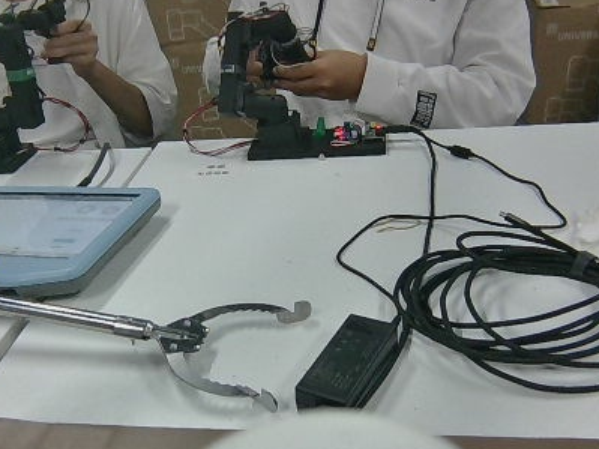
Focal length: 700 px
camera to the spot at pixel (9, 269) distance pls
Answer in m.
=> 0.722 m
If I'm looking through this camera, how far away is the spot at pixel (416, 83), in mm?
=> 1180 mm
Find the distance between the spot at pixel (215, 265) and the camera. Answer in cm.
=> 76.3 cm
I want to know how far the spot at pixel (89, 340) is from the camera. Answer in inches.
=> 25.9 in
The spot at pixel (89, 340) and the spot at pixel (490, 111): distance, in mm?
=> 838 mm
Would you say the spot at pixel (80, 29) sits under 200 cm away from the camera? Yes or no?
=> yes
